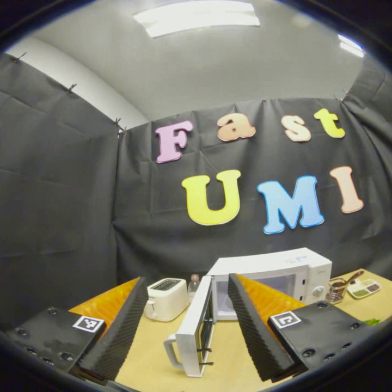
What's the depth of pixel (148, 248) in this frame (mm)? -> It's about 964 millimeters away.
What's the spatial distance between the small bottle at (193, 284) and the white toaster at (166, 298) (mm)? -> ~135 millimeters
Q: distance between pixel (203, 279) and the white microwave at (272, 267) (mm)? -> The distance is about 234 millimeters.
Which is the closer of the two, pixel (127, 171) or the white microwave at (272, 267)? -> Looks like the white microwave at (272, 267).
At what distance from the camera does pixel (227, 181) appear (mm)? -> Somewhere near 972 millimeters.
